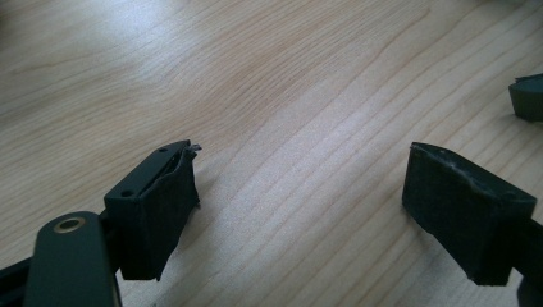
How far apart, point to point, are the spot at pixel [188, 30] and the spot at pixel [58, 257] in m? Number only. 0.122
How far from the camera would you say the spot at pixel [188, 30] is in m? Number only. 0.142
Between the spot at pixel [170, 136] and the spot at pixel [224, 296], what's the distance in m? Number only. 0.064
What's the z-distance of the spot at pixel [360, 15] from the camera in m? Number only. 0.148
